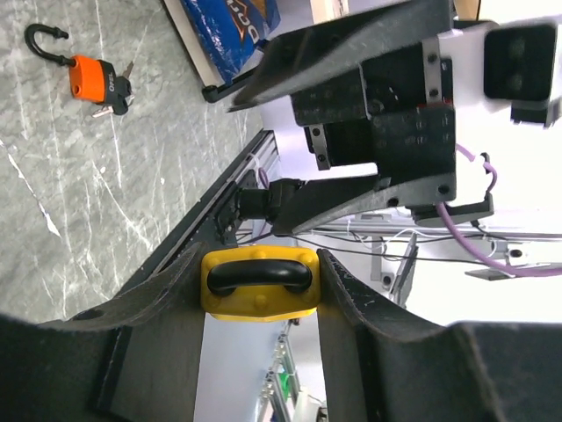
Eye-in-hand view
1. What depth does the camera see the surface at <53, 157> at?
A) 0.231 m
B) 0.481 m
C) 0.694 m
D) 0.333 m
D
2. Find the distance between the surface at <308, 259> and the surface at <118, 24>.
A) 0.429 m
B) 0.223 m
A
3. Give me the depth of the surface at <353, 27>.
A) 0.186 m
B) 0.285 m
A
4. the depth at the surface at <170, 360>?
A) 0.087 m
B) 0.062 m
A
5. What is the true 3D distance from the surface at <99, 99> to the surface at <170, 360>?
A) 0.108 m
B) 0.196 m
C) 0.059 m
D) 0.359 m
D
